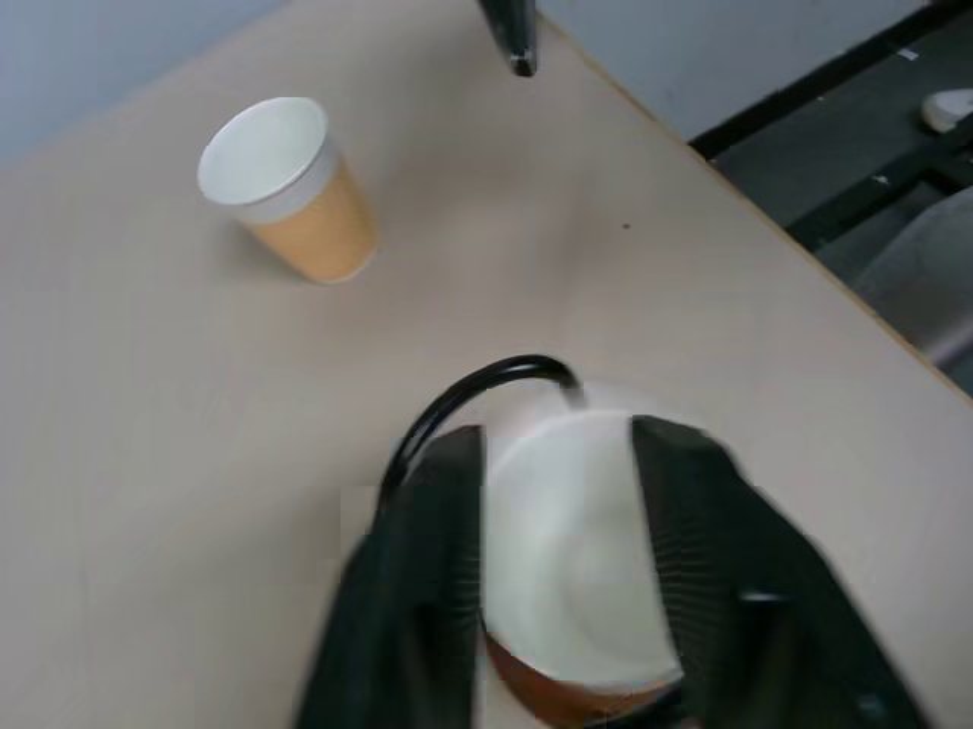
**I want to know how far the paper cup seen at <271, 186> is from the camera. Tell me briefly.**
Roughly 286 mm.

**Would a ruler show the paper cup seen at <271, 186> as wider than 20 mm?**
Yes.

**Give me the longest visible dimension of the paper cup seen at <271, 186>. Tell me briefly.**
About 92 mm, I think.

